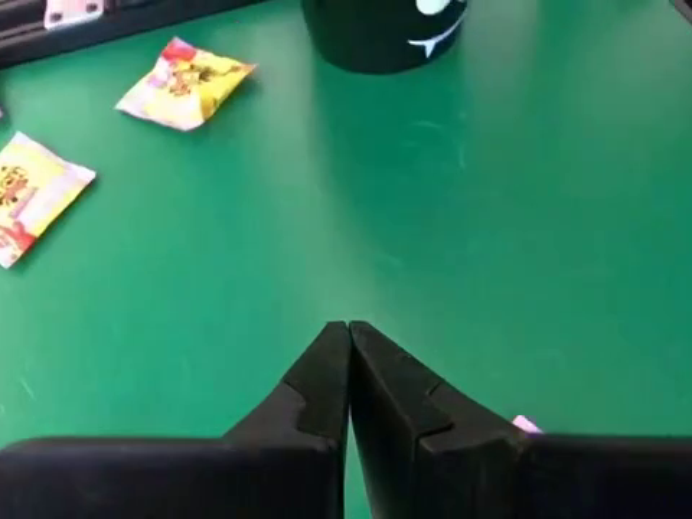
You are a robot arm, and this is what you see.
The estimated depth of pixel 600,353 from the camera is 0.223 metres.
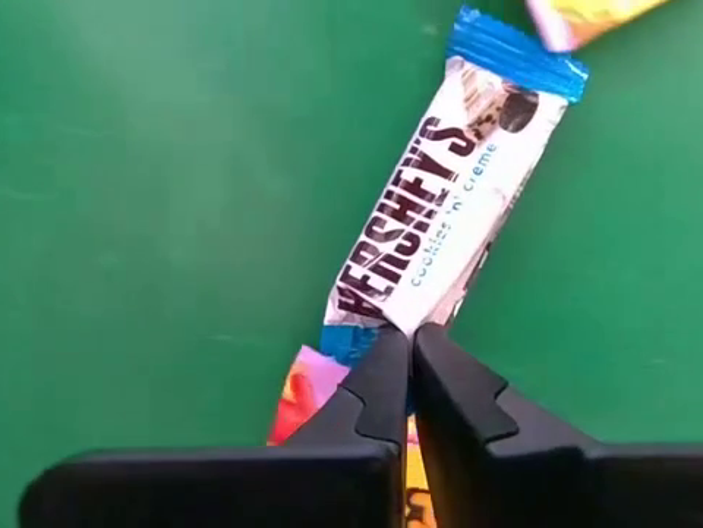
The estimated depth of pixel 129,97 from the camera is 0.124 metres.
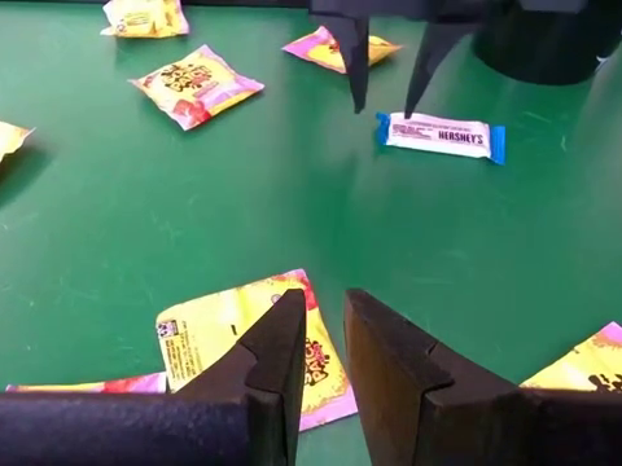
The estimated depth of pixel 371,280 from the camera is 0.243 metres.
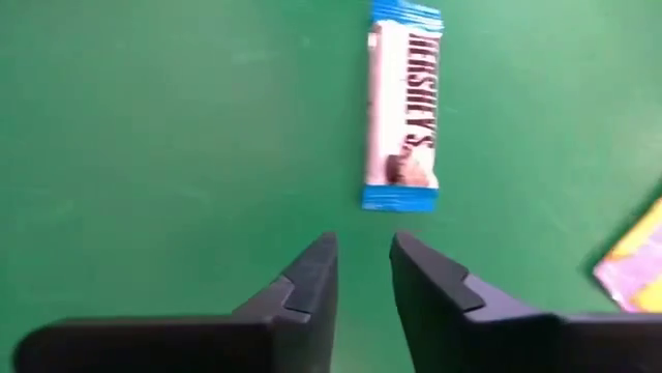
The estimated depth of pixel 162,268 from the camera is 0.137 metres.
